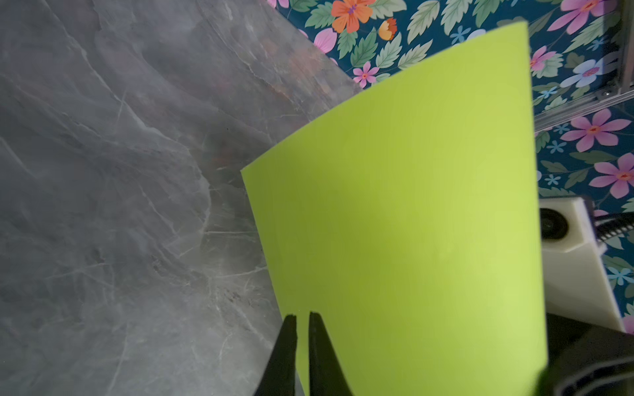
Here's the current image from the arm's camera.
| side shift to align with the paper at column 395, row 208 (metres; count right as positive) | 0.040 |
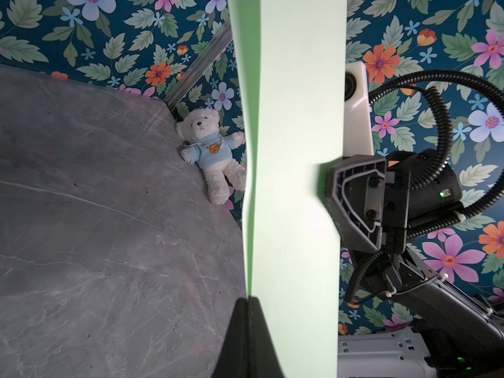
| side shift to align with the pale green paper at column 301, row 291 (metres; count right as positive) | 0.029 |
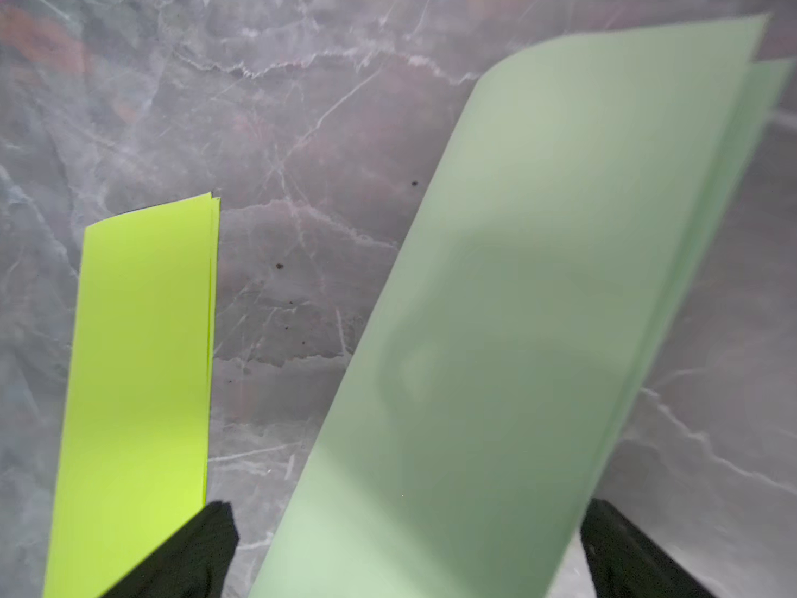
| side shift to align with the lime-green paper at column 133, row 456 (metres; positive means right) | -0.152 |
